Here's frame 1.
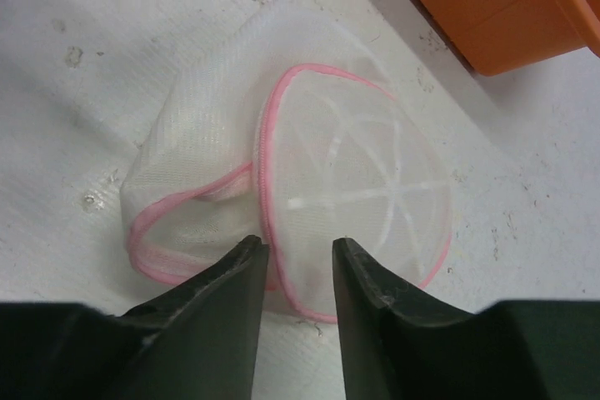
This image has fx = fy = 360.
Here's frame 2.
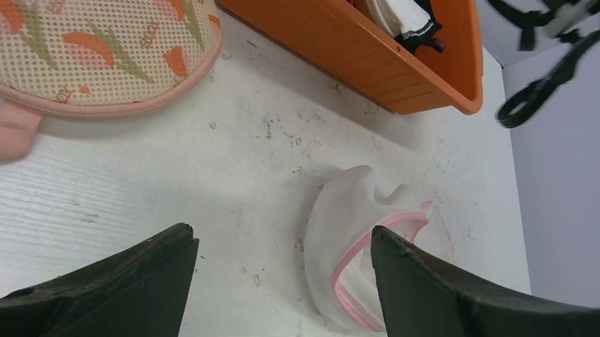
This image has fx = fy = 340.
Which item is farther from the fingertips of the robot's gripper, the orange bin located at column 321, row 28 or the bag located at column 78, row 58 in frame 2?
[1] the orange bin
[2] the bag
[1] the orange bin

